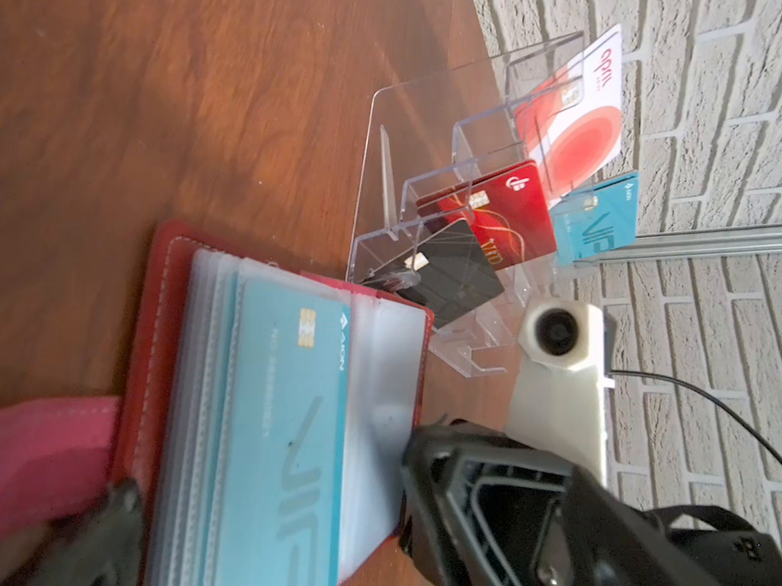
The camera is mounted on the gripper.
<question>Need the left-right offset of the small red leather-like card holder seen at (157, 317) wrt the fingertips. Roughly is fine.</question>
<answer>To be in line with the small red leather-like card holder seen at (157, 317), the fingertips should slide 2 inches left.</answer>
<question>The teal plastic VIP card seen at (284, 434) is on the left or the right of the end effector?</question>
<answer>To reach the teal plastic VIP card seen at (284, 434), the hand has to go left.</answer>
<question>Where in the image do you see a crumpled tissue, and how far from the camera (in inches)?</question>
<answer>I don't see the crumpled tissue anywhere in the frame.</answer>
